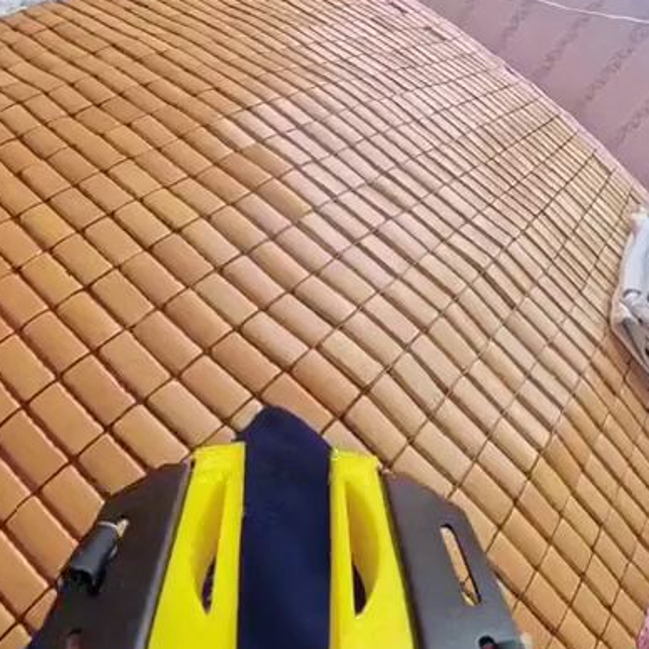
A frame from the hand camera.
- Is the surface at [265, 323] or is the surface at [556, 64] the farther one from the camera?
= surface at [556, 64]
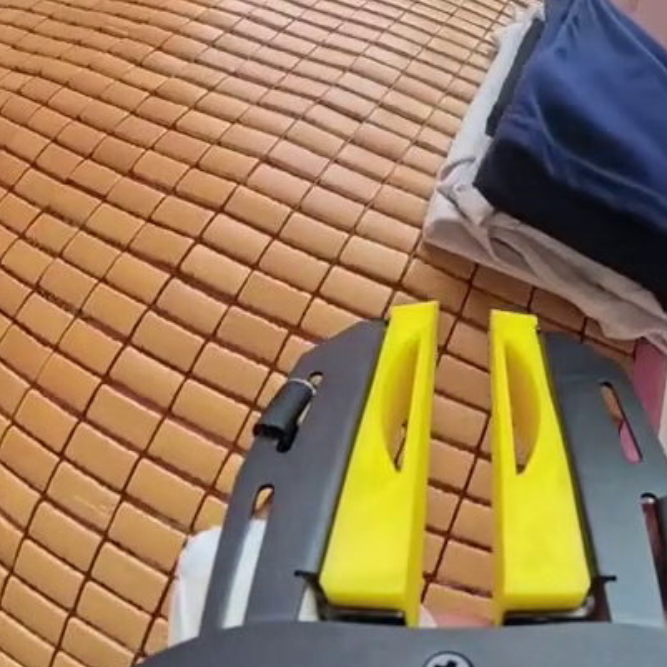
- Is the surface at [576, 654] or is the surface at [205, 423] the farther one from the camera?
= surface at [205, 423]
